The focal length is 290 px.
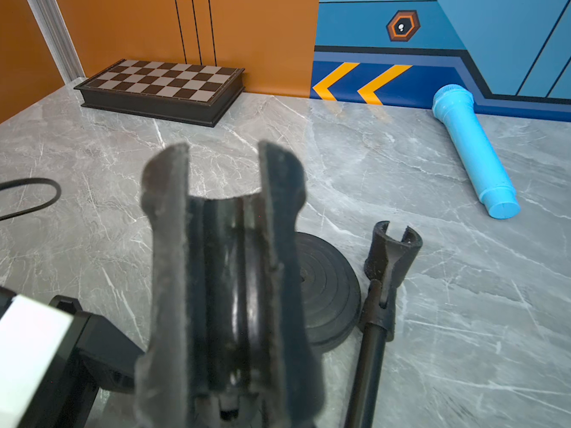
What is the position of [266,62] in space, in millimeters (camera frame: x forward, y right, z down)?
(559, -40, -282)

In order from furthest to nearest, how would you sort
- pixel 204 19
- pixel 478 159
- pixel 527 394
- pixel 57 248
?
pixel 204 19 → pixel 478 159 → pixel 57 248 → pixel 527 394

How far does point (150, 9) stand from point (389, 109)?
1.640 ft

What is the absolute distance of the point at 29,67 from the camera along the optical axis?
0.539m

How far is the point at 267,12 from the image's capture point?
0.498 meters

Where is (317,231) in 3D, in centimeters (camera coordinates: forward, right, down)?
(34.0, 3.3, 1.7)

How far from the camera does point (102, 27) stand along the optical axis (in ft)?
1.852

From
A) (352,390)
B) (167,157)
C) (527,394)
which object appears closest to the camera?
(167,157)

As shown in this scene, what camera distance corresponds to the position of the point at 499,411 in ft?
0.797

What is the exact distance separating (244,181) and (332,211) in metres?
0.120

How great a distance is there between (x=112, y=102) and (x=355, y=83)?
0.470 m

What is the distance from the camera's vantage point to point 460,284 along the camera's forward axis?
1.011 ft

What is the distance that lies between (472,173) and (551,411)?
8.98 inches

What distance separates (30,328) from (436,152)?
18.82 inches

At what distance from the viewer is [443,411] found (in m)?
0.238

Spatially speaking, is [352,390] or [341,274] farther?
[341,274]

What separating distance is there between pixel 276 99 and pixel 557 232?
0.415 metres

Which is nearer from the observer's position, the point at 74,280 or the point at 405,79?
the point at 74,280

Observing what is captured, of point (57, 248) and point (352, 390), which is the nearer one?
point (352, 390)

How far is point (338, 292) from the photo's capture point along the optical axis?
0.876 feet

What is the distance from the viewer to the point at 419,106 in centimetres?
57.0

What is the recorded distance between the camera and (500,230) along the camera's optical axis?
0.356m

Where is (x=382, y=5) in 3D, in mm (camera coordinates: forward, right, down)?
(471, 149, -308)
